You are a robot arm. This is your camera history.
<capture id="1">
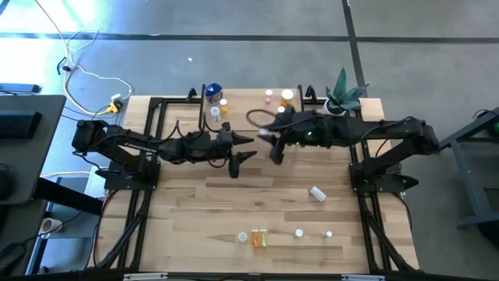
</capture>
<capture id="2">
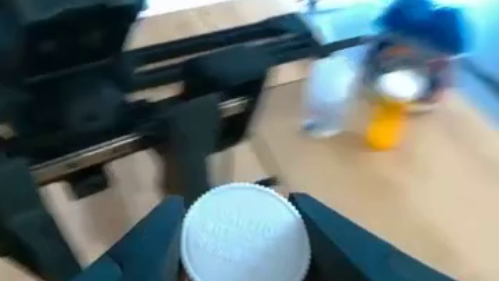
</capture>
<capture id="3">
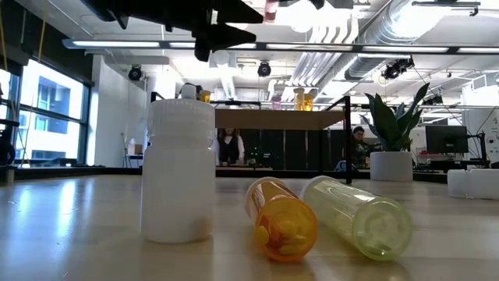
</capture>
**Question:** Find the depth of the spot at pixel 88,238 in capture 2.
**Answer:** approximately 18.0 inches

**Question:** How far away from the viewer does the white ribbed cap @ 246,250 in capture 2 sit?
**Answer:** approximately 3.5 inches

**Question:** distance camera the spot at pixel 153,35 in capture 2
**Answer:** approximately 28.0 inches

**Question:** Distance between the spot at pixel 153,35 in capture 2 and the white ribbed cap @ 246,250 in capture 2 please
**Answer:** approximately 26.4 inches

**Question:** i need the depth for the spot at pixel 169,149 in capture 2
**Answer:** approximately 7.0 inches

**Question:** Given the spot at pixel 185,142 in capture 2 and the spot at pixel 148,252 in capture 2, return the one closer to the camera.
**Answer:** the spot at pixel 148,252 in capture 2

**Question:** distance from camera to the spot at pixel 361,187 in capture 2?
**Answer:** approximately 13.5 inches

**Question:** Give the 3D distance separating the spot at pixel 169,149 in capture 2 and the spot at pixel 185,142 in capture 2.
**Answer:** approximately 0.3 inches

